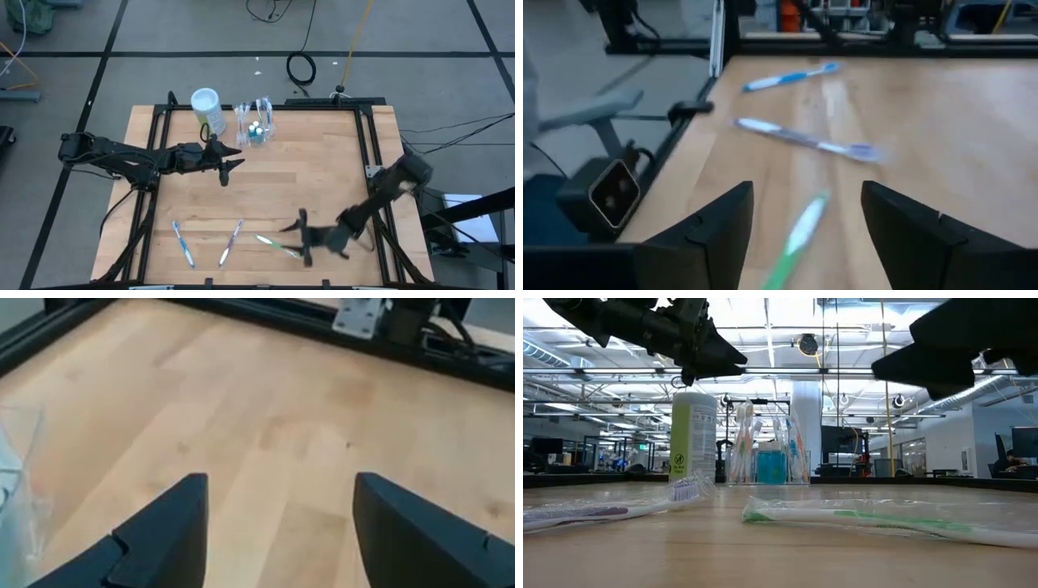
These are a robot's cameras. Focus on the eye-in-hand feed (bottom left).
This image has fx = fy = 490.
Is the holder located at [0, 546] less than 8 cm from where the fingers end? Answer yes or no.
No
